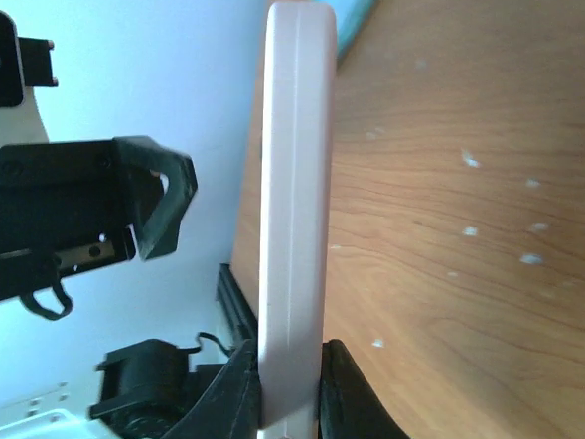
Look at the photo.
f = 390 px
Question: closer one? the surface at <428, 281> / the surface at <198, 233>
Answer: surface at <428, 281>

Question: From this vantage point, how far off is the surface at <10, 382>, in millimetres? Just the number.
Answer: 637

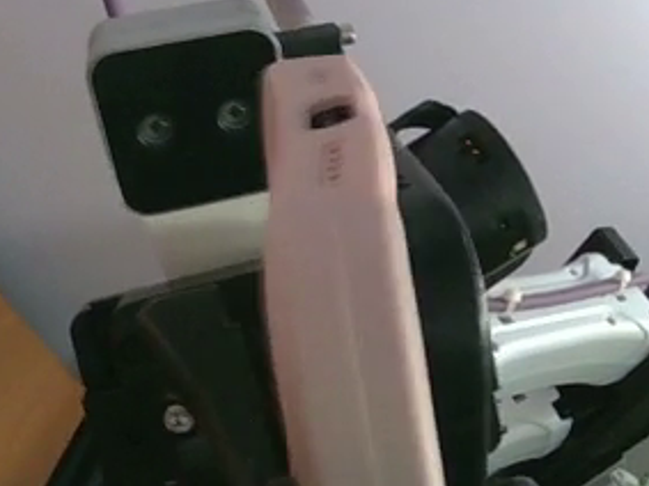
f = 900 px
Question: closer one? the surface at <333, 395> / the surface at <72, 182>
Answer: surface at <333, 395>

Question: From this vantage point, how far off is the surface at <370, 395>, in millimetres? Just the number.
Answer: 81

